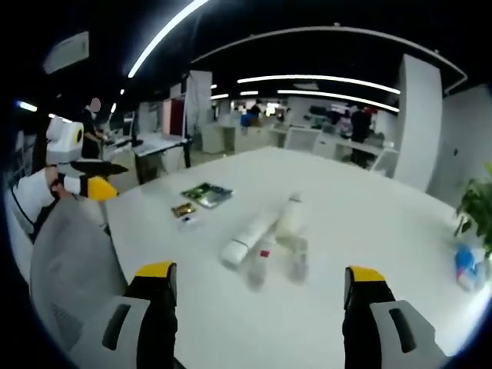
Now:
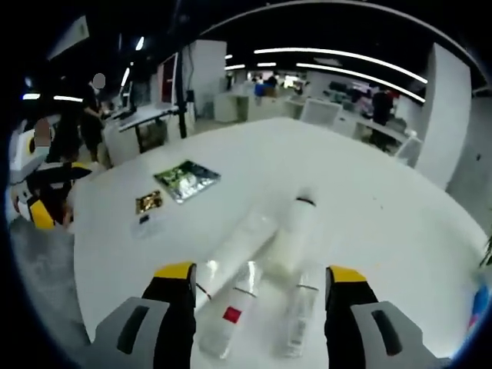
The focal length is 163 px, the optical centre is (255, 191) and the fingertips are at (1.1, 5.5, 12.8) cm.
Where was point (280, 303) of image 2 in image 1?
[287, 253]
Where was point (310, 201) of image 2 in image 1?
[298, 200]
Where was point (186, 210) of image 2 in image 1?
[215, 213]
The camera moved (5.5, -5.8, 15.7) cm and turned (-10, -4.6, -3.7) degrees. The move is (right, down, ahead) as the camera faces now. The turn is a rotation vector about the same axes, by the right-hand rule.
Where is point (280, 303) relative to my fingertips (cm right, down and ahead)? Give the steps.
Match in image 1: (287, 253)
Lens distortion: too large to triangulate
Depth by eye ≈ 16.2 cm
Right of the camera ≈ 3.0 cm
Down from the camera ≈ 13.5 cm
From the fingertips = (right, down, depth) - fingertips = (3.0, 13.5, 16.2) - (1.1, 5.5, 12.8) = (1.9, 8.0, 3.4) cm
Would the fingertips close on that exact spot? no
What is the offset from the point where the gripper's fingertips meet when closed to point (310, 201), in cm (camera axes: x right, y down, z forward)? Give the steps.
Match in image 1: (298, 200)
Lens distortion: small
With the camera's turn undone = (298, 200) rotated by (10, 4.6, 3.7) degrees = (313, 175)
Shift in y = 175 - 201 = -26 px
Pixels from centre = 175 - 191 = -16 px
Depth = (focal length · move down - pixels from centre · move ahead) / shift = (163 · (-5.8) - (-16) · 15.7) / (-26) = (-945.4 - (-251.2)) / (-26) = -694.2 / (-26) = 26.7 cm
Right of the camera ≈ 9.3 cm
Down from the camera ≈ 1.7 cm
From the fingertips = (right, down, depth) - fingertips = (9.3, 1.7, 26.7) - (1.1, 5.5, 12.8) = (8.2, -3.8, 13.9) cm
Would the fingertips close on that exact spot? no
